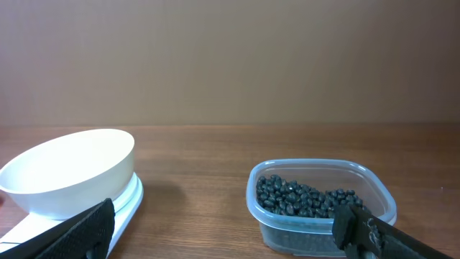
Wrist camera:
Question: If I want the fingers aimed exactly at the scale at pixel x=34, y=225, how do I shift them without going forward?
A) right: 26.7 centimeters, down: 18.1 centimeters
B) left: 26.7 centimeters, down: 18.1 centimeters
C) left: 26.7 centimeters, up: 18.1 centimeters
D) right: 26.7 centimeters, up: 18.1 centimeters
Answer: B

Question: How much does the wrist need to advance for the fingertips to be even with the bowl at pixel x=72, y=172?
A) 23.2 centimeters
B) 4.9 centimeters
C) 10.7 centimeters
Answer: A

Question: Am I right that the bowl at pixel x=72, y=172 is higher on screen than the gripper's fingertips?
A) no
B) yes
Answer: B

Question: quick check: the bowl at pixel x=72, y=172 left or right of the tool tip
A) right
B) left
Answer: B

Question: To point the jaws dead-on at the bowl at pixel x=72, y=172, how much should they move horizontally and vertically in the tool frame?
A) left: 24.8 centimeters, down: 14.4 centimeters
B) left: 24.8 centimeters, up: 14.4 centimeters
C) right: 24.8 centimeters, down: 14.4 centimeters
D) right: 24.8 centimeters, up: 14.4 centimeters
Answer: A

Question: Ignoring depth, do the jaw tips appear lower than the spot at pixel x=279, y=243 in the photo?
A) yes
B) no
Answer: B

